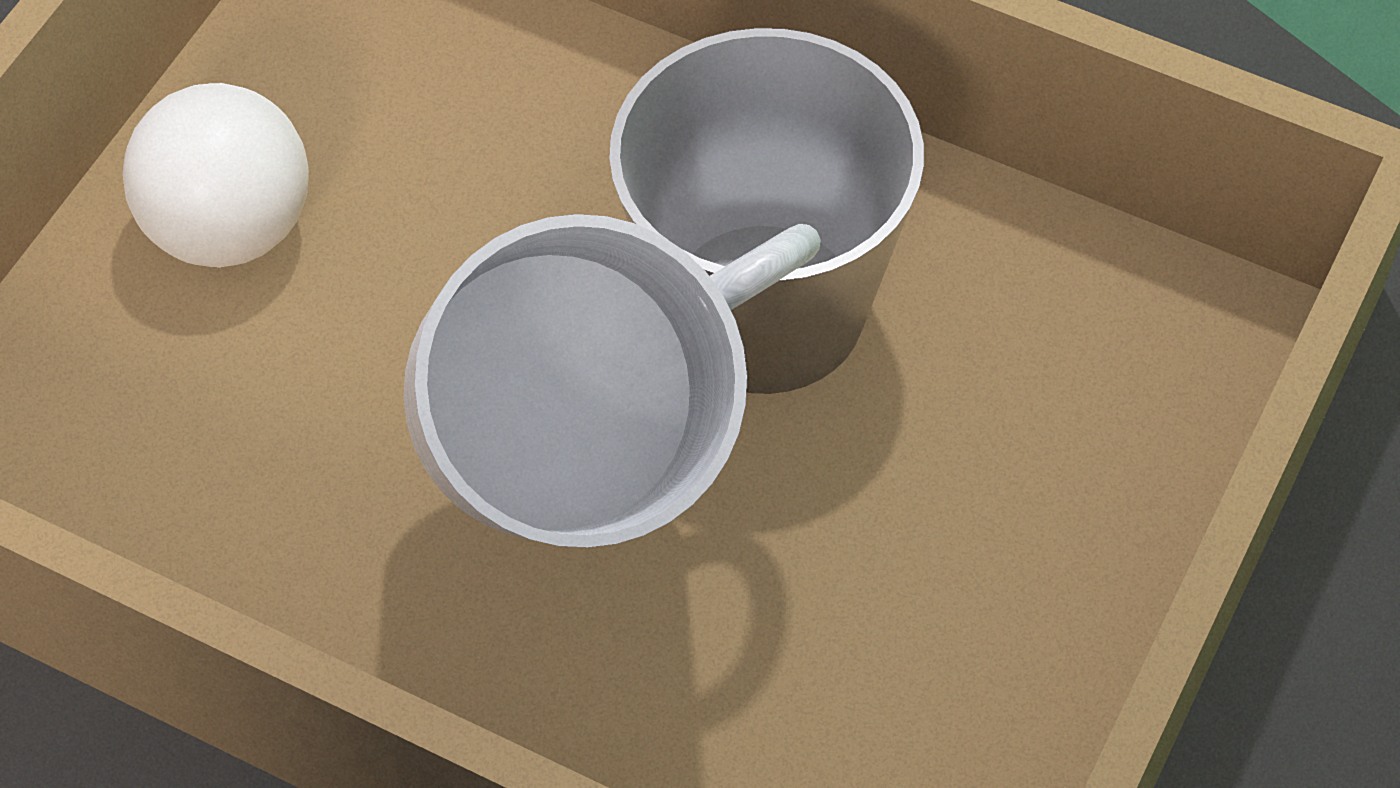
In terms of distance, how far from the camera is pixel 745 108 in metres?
0.835

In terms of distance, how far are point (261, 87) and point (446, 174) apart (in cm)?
7.2

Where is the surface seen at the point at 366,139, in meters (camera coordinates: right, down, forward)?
(-0.108, -0.083, 0.897)

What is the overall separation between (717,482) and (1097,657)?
0.124 meters

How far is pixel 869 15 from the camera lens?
862 millimetres

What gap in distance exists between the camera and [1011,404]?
0.841m

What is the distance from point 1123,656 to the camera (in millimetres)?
796

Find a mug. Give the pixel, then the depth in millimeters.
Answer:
(585, 377), 776 millimeters

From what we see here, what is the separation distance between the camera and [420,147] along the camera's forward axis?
0.895 meters

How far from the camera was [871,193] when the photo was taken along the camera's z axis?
0.833m

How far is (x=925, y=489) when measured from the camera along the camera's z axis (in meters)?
0.826

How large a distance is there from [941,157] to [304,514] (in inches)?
9.29

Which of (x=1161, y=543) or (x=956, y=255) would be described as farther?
(x=956, y=255)

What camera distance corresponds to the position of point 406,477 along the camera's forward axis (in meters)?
0.830

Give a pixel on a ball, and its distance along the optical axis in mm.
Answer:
(215,175), 827 mm

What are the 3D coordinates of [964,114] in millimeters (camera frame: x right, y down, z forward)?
(84, -89, 879)

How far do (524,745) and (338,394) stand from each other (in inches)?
5.22

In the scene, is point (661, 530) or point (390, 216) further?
point (390, 216)

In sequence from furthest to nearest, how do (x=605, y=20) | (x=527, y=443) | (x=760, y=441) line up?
(x=605, y=20) → (x=760, y=441) → (x=527, y=443)
